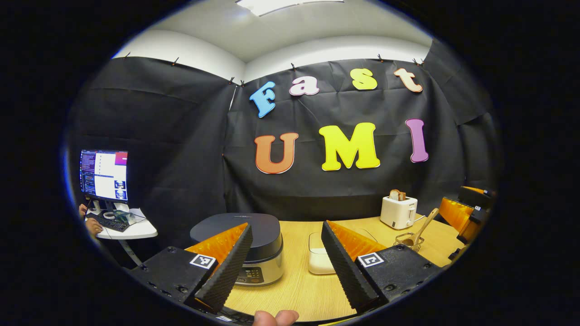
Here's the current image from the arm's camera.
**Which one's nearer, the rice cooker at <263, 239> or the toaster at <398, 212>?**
the rice cooker

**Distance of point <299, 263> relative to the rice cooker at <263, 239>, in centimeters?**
23.4 centimeters

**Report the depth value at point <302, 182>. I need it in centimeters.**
80.1 centimeters

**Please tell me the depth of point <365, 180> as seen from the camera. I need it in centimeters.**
67.2 centimeters

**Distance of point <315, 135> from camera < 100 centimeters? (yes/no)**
yes

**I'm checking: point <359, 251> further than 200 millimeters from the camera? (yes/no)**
no

